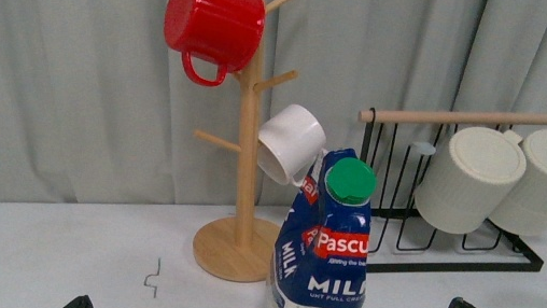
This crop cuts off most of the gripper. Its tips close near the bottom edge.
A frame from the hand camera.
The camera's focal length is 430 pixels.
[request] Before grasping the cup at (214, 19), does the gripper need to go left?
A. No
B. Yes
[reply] B
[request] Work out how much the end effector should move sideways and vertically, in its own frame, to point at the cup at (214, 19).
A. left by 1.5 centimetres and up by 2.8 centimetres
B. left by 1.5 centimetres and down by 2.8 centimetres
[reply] A
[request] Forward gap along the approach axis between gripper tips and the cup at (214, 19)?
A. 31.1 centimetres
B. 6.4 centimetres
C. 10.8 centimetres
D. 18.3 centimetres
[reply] A
